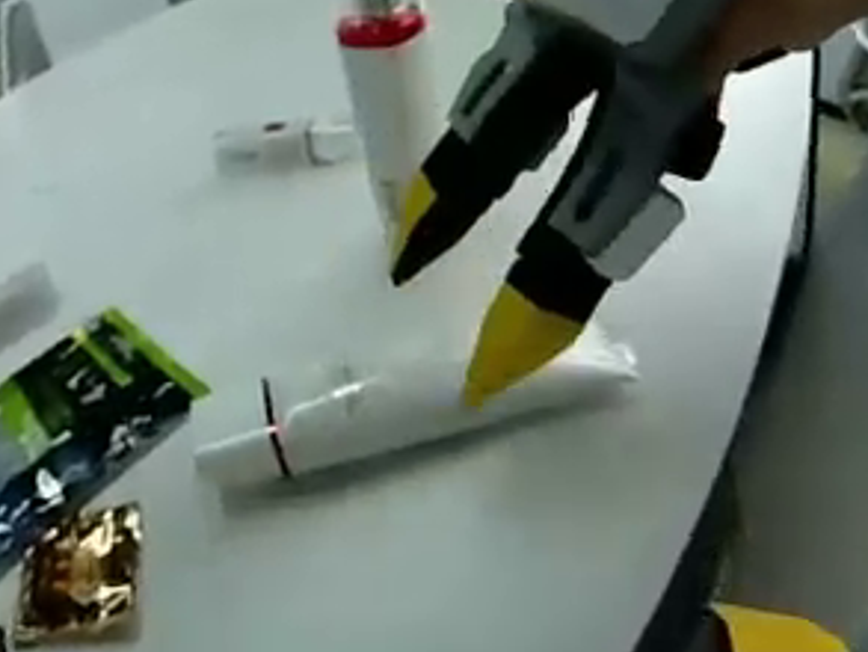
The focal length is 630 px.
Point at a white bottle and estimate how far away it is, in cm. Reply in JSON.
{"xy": [383, 22], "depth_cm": 27.1}
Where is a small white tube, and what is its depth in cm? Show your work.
Pixel: (339, 416)
Edge pixels: (405, 364), (422, 442)
Apparent size = sqrt((422 - 405)^2 + (442 - 364)^2) = 80 px
True size: about 3.2 cm
Depth = focal length * true size / apparent size = 630 * 3.2 / 80 = 25.2 cm
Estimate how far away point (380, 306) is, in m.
0.322
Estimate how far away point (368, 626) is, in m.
0.202
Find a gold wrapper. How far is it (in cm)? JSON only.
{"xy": [81, 570], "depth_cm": 23.6}
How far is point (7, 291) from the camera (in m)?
0.373
